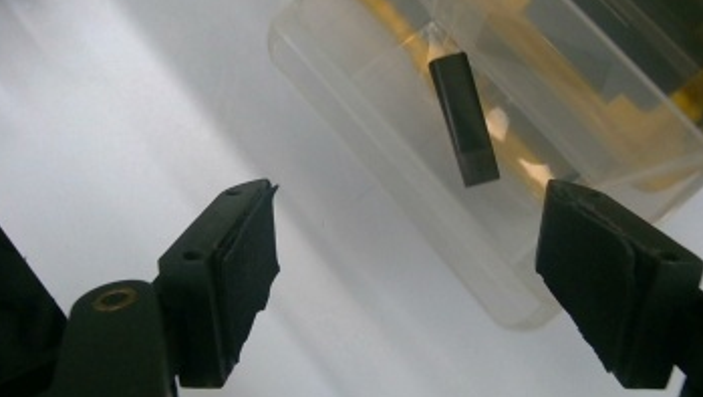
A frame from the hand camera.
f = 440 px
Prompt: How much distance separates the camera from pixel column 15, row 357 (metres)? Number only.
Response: 0.381

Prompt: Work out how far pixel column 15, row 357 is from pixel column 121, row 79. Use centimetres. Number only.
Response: 25.3

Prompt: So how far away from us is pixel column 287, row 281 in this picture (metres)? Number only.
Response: 0.313

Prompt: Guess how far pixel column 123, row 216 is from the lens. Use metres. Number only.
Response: 0.326

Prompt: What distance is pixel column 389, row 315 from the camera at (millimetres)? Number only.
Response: 306

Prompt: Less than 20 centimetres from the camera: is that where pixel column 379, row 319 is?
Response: no

